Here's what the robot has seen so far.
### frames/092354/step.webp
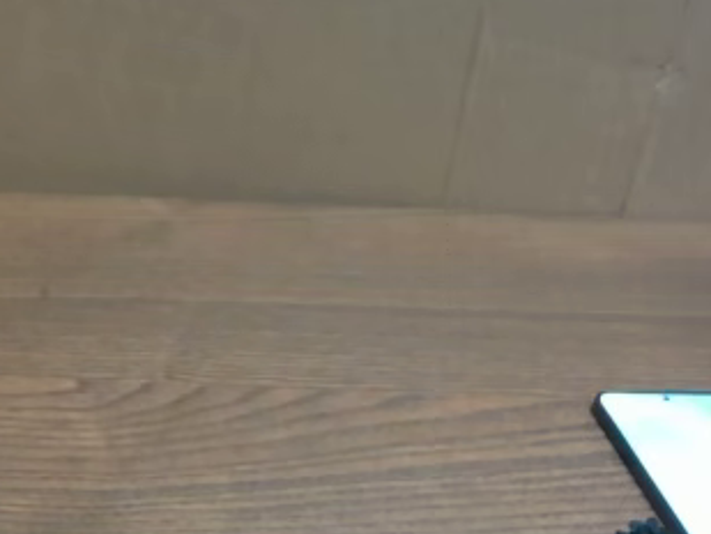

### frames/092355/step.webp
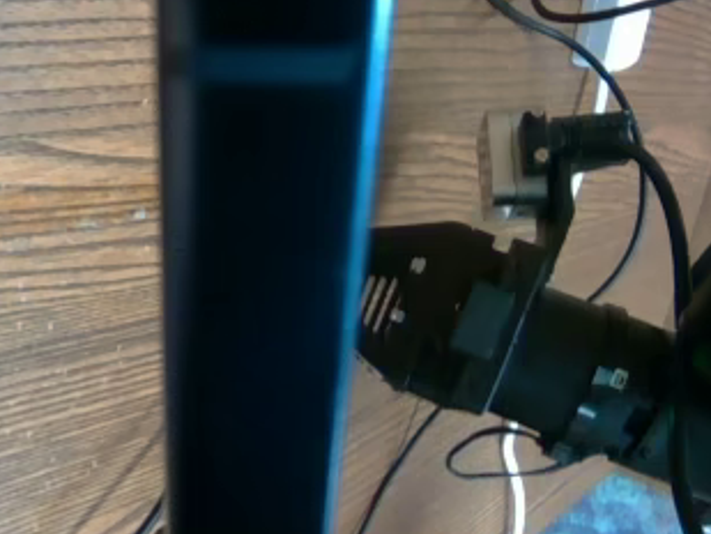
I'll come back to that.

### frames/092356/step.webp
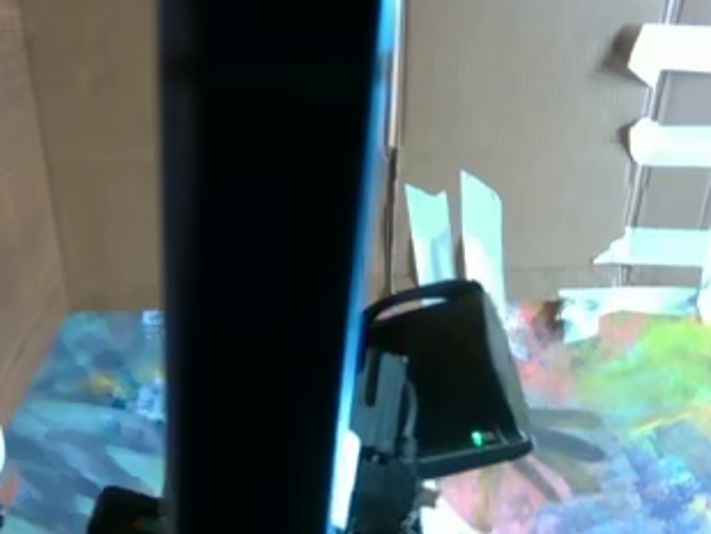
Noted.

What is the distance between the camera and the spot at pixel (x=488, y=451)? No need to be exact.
around 0.28 m

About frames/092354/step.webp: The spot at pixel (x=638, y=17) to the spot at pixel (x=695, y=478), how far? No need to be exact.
around 0.36 m

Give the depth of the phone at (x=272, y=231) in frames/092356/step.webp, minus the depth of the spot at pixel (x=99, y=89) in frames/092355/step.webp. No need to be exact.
-0.20 m

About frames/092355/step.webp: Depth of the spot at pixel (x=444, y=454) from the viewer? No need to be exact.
around 0.57 m

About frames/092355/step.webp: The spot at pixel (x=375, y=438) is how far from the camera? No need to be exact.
around 0.48 m

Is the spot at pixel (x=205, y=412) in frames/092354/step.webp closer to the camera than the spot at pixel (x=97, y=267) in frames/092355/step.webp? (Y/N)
N

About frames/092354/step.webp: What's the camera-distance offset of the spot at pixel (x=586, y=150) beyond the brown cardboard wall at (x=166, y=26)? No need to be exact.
around 0.09 m

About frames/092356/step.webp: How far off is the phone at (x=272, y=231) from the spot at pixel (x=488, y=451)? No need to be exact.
around 0.25 m

